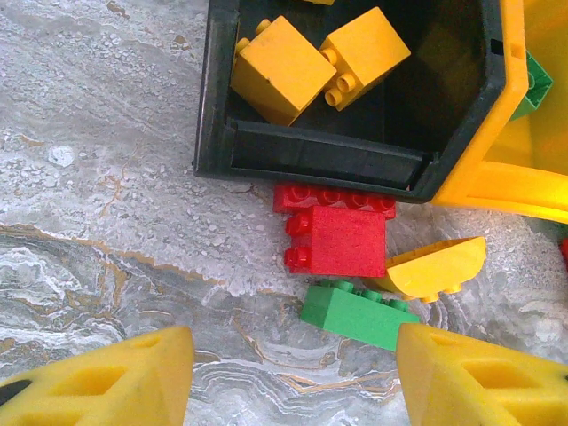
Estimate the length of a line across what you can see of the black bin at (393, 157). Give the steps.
Real span ~ 12.1 cm
Edge pixels: (201, 101), (494, 101)
Span in pixels = 494 - 201 = 293 px
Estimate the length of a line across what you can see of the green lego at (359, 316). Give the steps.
Real span ~ 2.4 cm
Edge pixels: (352, 338), (368, 290)
Span in pixels = sqrt((368 - 352)**2 + (338 - 290)**2) = 51 px
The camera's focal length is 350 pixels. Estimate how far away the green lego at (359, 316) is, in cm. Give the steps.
Depth = focal length * real span / span in pixels = 350 * 2.4 / 51 = 16.5 cm
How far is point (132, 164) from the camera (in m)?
0.170
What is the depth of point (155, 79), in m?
0.179
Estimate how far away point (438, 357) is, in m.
0.069
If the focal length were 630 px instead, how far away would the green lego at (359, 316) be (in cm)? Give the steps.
Depth = focal length * real span / span in pixels = 630 * 2.4 / 51 = 29.6 cm
